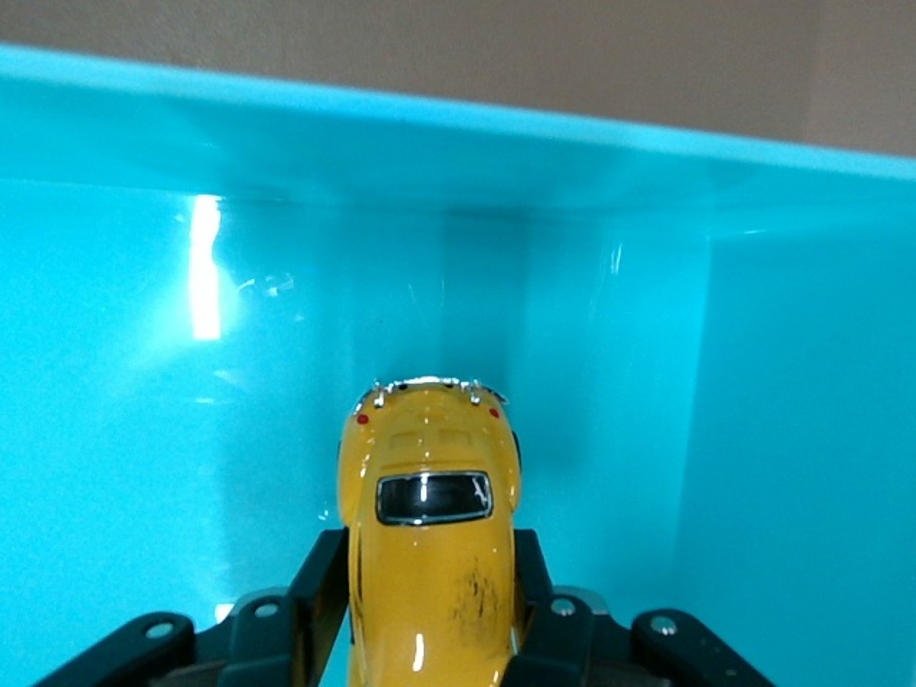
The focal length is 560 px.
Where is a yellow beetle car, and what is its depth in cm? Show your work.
Location: (427, 480)
Opposite edges: (349, 532), (513, 532)
Size in the image = 513 − 349 = 164 px
Physical size ≈ 3.8 cm
Depth = focal length × physical size ÷ size in the image = 560 × 3.8 ÷ 164 = 13.0 cm
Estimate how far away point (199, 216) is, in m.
0.174
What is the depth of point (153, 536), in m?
0.191
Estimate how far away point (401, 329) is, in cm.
19.4
